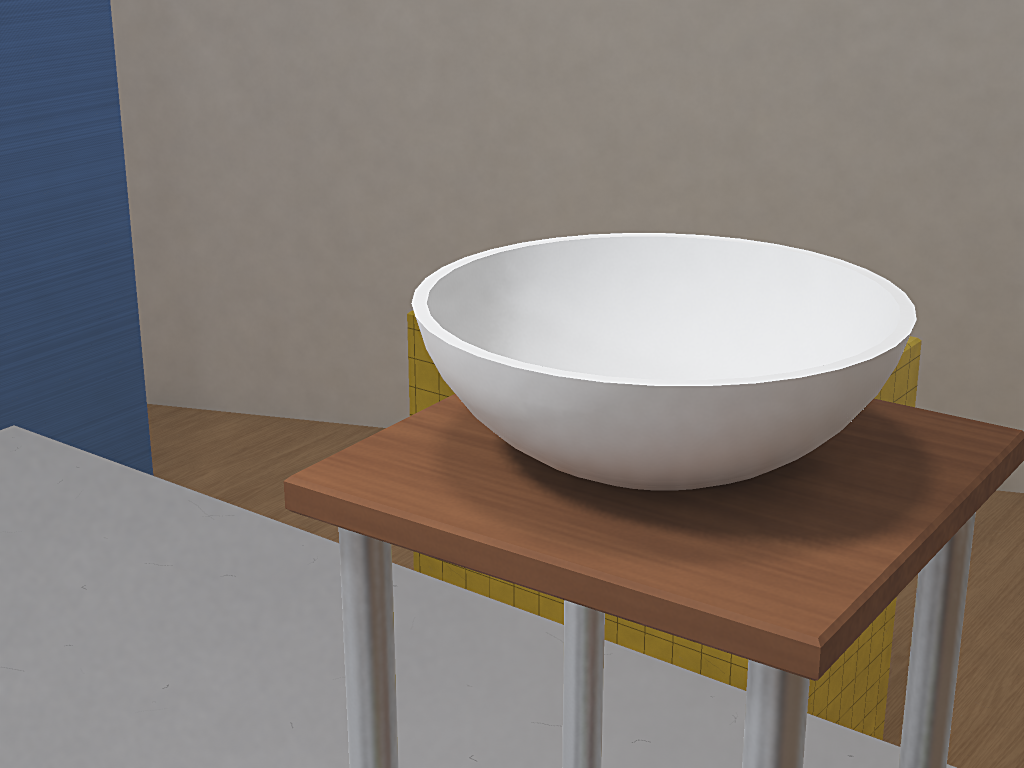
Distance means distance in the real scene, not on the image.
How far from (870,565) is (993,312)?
9.362ft

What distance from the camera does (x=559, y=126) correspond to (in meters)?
3.083

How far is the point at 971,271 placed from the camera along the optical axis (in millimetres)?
2972

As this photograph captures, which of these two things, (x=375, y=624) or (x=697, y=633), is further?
(x=375, y=624)

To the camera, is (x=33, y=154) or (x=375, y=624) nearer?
(x=375, y=624)

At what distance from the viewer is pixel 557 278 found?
353 mm

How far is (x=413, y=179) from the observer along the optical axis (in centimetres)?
320.2

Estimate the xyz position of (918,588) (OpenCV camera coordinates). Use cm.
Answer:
(9.0, 4.5, 34.3)

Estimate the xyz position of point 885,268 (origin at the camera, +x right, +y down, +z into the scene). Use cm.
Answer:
(72.6, -22.5, 301.3)

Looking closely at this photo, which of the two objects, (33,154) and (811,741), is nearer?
(811,741)

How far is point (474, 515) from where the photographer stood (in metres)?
0.293

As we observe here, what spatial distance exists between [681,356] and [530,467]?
0.182ft

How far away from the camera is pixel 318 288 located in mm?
3345

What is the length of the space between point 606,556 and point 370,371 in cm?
312.2

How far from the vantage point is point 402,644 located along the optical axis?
2.734 ft

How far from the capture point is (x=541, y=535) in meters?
0.285

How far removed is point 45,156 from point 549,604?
890mm
